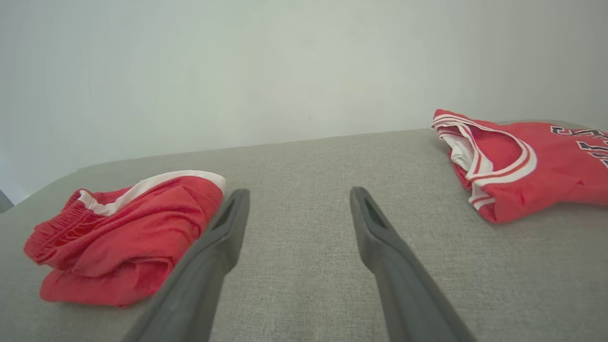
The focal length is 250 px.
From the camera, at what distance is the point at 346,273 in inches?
7.81

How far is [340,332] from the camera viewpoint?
162mm

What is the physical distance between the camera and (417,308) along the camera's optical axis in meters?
0.059

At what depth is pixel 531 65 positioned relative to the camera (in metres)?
0.503

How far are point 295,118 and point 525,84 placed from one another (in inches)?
19.63

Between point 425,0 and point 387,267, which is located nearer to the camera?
point 387,267

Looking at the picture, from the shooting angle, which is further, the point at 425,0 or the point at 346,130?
the point at 346,130

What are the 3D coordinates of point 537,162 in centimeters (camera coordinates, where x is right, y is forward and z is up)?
(22.3, 23.3, 0.8)

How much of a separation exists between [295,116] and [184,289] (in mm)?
588

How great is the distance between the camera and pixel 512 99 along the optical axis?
0.536 metres

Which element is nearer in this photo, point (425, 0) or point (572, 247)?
point (572, 247)

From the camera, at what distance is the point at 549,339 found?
135 mm

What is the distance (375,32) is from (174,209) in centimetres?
50.6

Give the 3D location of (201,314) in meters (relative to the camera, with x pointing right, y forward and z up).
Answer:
(-0.026, 0.062, -0.037)

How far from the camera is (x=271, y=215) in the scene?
0.272 m

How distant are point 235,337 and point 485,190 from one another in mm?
231

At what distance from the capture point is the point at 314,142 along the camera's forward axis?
451 millimetres

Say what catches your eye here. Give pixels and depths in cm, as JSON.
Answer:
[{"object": "jersey", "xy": [541, 163], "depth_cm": 23.2}]
